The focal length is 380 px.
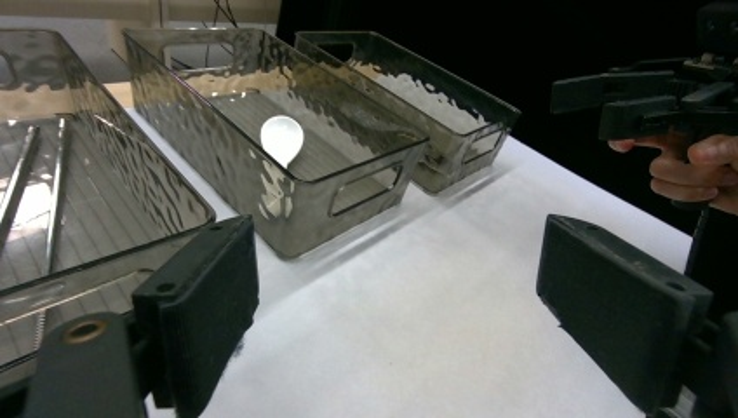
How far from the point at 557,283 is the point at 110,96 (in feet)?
0.957

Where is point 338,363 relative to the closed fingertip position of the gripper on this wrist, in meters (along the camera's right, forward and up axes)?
(-0.029, 0.122, -0.088)

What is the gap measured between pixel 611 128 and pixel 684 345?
0.210m

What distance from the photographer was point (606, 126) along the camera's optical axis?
0.240m

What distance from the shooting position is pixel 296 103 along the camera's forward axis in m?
0.443

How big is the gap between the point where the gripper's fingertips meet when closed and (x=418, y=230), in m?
0.246

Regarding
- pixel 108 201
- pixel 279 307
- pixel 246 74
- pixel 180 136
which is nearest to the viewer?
pixel 279 307

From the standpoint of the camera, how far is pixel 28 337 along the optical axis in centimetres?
19.1

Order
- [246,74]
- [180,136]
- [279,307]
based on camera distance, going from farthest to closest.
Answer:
[246,74], [180,136], [279,307]

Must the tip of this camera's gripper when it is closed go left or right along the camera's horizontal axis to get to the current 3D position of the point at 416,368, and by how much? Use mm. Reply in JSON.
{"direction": "right", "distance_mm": 22}

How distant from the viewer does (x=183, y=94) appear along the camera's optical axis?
0.986 feet

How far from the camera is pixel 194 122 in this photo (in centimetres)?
30.4

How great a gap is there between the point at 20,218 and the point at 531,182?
20.25 inches

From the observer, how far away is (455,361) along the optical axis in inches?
10.16

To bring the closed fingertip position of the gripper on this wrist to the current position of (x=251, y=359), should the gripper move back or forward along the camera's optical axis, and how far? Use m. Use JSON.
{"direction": "forward", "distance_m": 0.109}

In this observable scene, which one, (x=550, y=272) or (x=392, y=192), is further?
(x=392, y=192)

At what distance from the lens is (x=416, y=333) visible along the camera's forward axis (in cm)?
26.8

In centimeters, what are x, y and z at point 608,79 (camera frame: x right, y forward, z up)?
(18.7, 29.3, 10.2)

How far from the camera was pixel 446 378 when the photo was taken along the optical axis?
0.246 meters

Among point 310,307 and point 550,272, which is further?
point 310,307

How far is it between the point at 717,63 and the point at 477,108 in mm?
256

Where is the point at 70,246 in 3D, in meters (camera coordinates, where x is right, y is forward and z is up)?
(-0.193, 0.242, -0.024)

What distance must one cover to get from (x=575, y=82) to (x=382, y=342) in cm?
25.0

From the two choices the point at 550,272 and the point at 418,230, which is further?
the point at 418,230

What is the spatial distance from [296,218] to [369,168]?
67mm

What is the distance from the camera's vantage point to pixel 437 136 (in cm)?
37.6

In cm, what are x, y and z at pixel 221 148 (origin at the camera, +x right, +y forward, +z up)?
(-11.3, 28.8, 4.6)
